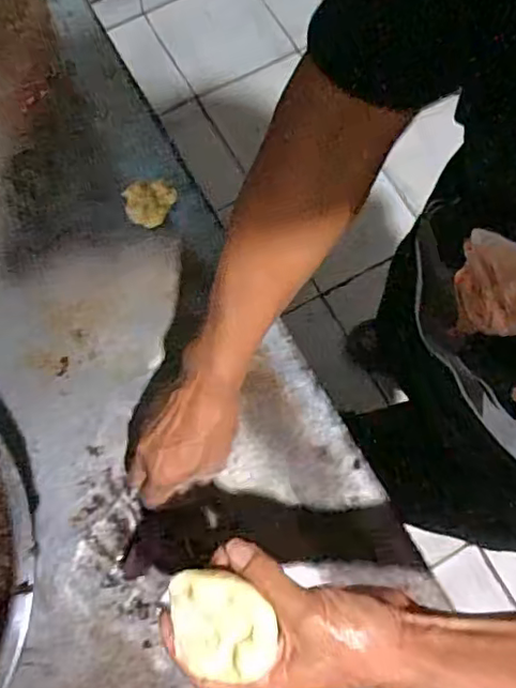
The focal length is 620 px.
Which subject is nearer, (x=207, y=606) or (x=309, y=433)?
(x=207, y=606)

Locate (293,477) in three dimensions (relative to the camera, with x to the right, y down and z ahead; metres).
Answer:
(0.032, 0.127, 0.612)

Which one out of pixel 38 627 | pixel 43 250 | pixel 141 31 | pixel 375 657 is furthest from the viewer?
pixel 141 31

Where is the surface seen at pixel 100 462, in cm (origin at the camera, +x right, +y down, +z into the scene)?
(-15.5, 11.3, 60.2)

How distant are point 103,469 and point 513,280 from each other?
16.84 inches

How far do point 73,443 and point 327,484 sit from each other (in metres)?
0.248

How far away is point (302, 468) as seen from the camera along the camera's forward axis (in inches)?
24.24

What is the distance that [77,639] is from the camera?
0.561 metres

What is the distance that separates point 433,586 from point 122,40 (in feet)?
4.874

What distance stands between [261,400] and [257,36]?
1.491m

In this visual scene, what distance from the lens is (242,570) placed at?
0.400 metres

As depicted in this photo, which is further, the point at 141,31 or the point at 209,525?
the point at 141,31

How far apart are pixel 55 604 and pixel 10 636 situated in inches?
1.81

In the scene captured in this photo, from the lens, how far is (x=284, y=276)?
0.446 meters

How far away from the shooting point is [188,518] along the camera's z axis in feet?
1.967

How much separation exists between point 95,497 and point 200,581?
23.0 cm

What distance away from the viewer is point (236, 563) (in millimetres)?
405

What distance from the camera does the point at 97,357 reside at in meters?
0.620

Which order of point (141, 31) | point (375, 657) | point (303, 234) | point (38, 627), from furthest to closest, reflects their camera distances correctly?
point (141, 31) → point (38, 627) → point (303, 234) → point (375, 657)

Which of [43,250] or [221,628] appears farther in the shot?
[43,250]

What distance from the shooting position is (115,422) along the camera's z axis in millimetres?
610

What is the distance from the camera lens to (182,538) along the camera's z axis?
1.953 ft

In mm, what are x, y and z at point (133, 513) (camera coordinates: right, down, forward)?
(-119, 157, 591)
